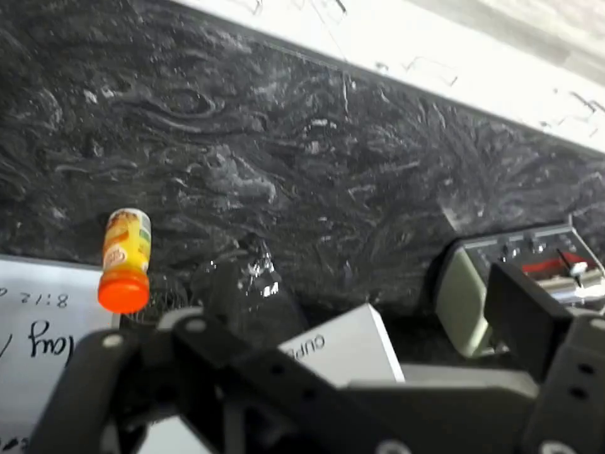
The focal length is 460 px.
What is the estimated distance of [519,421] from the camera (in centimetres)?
8.8

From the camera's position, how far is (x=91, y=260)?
2.683 feet

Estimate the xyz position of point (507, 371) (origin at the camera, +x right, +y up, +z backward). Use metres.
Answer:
(0.587, -0.415, -1.370)

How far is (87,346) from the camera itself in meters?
0.10

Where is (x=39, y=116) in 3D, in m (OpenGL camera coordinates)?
(-0.350, 0.146, -0.595)

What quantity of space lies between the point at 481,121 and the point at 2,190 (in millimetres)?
766

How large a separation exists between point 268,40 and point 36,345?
0.60 meters

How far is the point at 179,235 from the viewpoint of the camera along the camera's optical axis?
0.82 metres

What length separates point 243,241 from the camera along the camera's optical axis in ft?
2.87

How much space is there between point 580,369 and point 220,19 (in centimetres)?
58.6

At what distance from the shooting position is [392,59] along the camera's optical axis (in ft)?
2.55

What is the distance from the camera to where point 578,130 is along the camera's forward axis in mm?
904

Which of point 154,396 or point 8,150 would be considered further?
point 8,150

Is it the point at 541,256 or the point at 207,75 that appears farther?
the point at 541,256

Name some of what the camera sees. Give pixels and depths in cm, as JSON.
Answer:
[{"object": "dark counter", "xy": [220, 171], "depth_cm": 74.3}, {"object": "whiteboard", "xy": [12, 346], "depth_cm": 71.7}, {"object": "orange-capped bottle", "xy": [126, 258], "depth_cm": 69.9}]

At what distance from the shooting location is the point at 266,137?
2.350ft

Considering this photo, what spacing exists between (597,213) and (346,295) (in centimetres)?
57.3

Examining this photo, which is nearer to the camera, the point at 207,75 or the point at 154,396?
the point at 154,396
